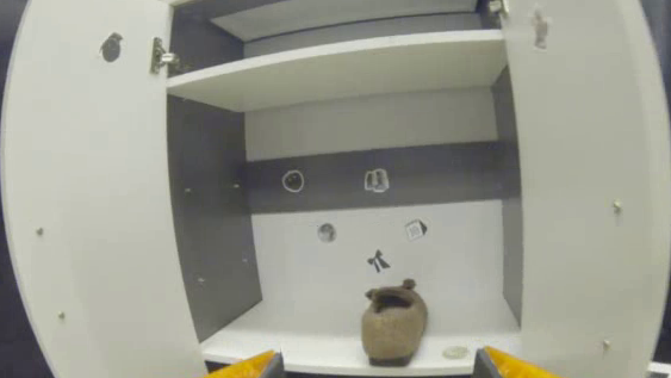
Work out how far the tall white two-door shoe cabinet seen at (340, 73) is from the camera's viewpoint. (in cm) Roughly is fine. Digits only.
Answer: 54
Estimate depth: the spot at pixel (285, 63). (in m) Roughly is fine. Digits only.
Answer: 0.47
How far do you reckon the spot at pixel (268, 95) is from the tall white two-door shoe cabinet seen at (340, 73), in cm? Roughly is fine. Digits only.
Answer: 16
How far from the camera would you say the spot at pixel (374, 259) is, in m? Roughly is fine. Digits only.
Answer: 0.73
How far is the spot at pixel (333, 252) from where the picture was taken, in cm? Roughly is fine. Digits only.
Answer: 75
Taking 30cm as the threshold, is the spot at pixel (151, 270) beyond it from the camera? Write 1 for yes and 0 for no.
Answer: 1
